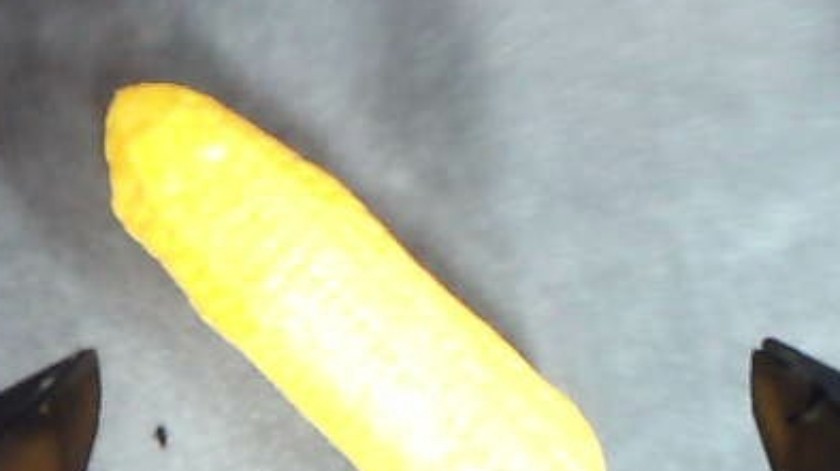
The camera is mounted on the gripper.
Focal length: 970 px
fingertips to the yellow vegetable seen at (361,327) (meters)	0.064
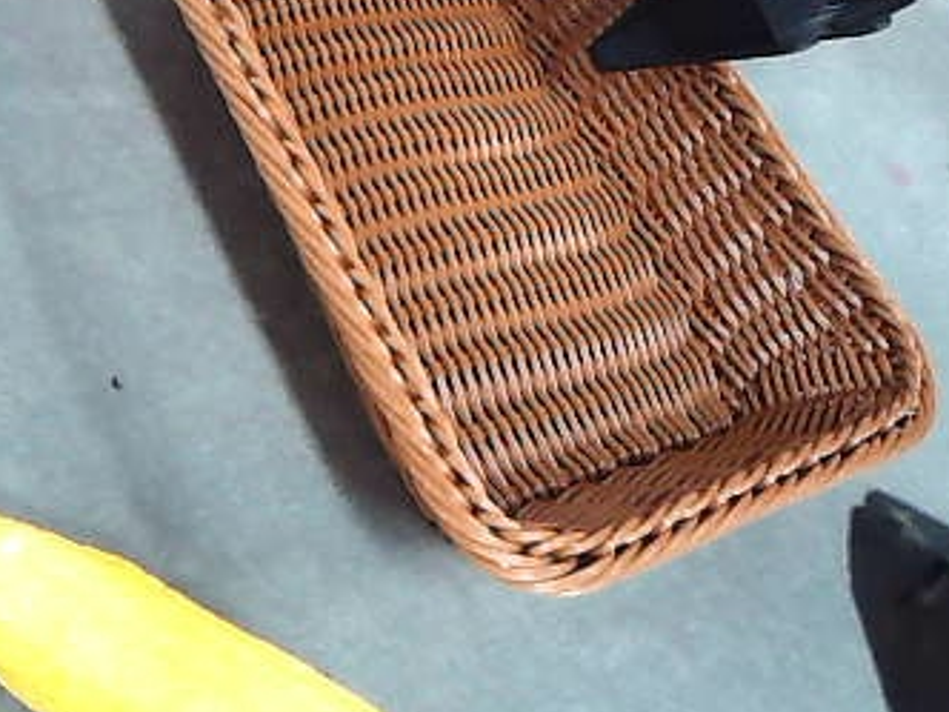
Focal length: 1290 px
fingertips to the yellow vegetable seen at (201,710) (meters)	0.191
